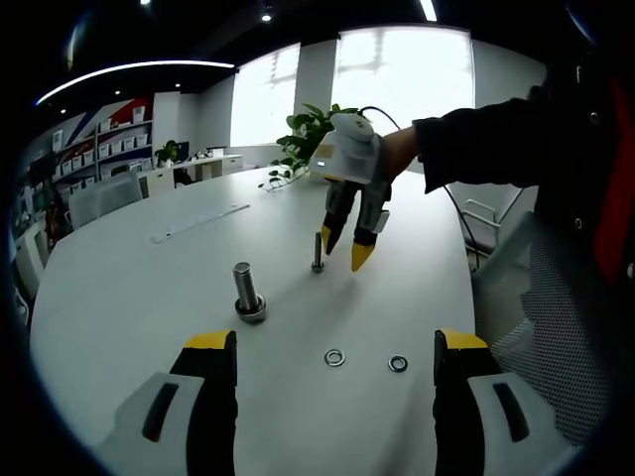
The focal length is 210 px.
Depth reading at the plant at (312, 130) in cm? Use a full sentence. From the lens, the plant at (312, 130) is about 74 centimeters away.
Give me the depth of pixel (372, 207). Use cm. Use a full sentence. In camera coordinates, pixel (372, 207) has a depth of 26 centimeters.
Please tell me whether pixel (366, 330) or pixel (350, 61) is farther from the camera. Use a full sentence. In this photo, of pixel (366, 330) and pixel (350, 61), the more distant one is pixel (350, 61).
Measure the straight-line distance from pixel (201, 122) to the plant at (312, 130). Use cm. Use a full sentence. In the real scene, pixel (201, 122) and the plant at (312, 130) are separated by 504 centimeters, point to point.
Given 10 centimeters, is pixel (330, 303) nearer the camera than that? no
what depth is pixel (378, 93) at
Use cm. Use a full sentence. Pixel (378, 93) sits 203 centimeters from the camera.
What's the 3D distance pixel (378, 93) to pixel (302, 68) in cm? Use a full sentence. The distance of pixel (378, 93) from pixel (302, 68) is about 127 centimeters.
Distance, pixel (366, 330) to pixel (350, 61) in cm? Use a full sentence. distance from pixel (366, 330) to pixel (350, 61) is roughly 305 centimeters
